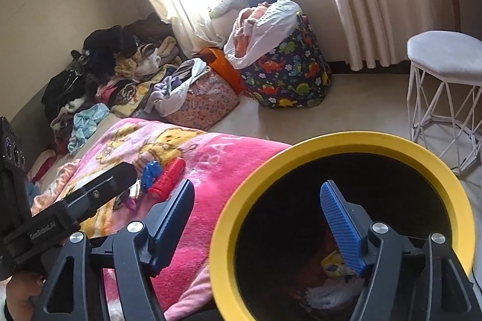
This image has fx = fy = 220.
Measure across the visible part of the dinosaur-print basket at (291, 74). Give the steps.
Real span ≈ 49.4 cm
Opposite edges: (261, 104), (319, 48)
Span in pixels = sqrt((319 - 261)^2 + (104 - 48)^2) = 81 px
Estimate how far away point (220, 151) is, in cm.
38.8
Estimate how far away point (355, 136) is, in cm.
25.7
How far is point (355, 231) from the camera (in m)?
0.074
